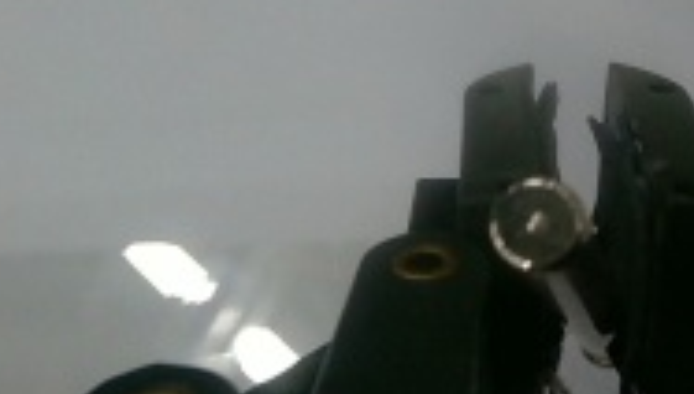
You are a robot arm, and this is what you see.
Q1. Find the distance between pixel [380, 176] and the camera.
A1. 0.172 m.

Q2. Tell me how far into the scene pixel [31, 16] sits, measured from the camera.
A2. 0.236 m.

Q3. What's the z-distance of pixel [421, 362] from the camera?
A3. 0.064 m.

